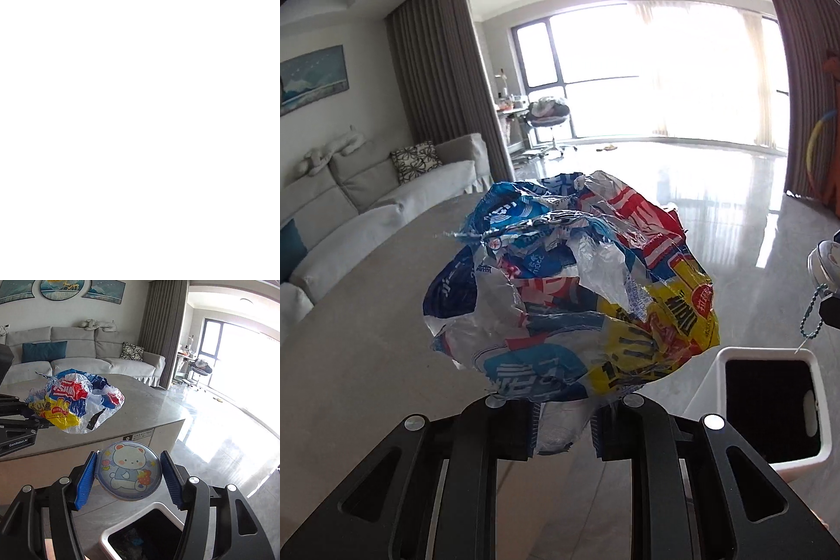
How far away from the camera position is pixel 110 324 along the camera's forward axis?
180.1 centimetres

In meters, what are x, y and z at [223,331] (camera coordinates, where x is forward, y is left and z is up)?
(2.601, -2.381, 2.442)

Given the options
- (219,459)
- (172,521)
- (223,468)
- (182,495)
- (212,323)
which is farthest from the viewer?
(212,323)

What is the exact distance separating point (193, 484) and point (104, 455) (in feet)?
0.230

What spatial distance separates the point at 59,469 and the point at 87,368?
1.352 metres

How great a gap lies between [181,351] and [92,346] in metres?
2.141

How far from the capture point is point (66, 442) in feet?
0.968

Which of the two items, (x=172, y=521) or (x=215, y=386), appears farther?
(x=215, y=386)

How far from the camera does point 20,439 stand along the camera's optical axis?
10.2 centimetres

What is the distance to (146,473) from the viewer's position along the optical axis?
0.097 m

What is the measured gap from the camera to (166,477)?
0.096 metres

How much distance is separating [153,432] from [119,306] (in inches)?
102.41

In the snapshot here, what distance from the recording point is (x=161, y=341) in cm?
212.9

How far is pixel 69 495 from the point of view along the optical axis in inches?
2.38

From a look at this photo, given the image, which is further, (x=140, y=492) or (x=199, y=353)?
(x=199, y=353)

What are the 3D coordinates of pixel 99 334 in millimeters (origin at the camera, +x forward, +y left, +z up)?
(1773, 616, 1367)

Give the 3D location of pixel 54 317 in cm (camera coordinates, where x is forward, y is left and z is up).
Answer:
(130.4, 127.2, 161.4)

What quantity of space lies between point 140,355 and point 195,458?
184.5 centimetres

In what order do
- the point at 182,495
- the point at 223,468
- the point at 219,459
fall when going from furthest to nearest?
the point at 219,459
the point at 223,468
the point at 182,495

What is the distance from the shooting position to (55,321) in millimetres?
1358

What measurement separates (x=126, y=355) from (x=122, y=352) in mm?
125

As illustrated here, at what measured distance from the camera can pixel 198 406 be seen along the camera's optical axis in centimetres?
204.4
